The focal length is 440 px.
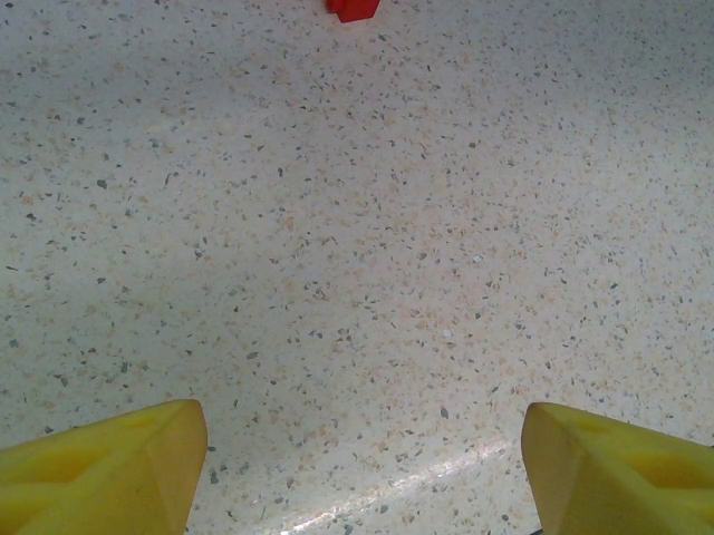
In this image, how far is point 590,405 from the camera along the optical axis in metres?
0.218

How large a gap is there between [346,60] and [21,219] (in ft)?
0.525

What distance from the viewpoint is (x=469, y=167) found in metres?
0.227

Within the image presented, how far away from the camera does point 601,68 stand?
27.2cm

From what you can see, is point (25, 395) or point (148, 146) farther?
point (148, 146)

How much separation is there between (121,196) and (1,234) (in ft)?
0.142

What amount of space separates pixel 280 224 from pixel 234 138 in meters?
0.044

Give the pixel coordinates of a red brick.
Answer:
[354, 9]

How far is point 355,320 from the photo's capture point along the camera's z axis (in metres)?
0.193

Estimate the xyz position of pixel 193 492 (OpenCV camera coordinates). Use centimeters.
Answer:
(-3.4, 4.6, 8.9)

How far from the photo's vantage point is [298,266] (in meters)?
0.191

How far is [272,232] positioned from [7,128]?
110 millimetres

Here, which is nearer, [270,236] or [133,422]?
[133,422]

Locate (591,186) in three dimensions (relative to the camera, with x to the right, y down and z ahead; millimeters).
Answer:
(135, -46, 248)

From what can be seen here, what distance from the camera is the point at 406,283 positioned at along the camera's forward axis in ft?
0.668

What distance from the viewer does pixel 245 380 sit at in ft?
0.574

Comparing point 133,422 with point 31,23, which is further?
point 31,23

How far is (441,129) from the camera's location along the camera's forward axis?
0.745 ft
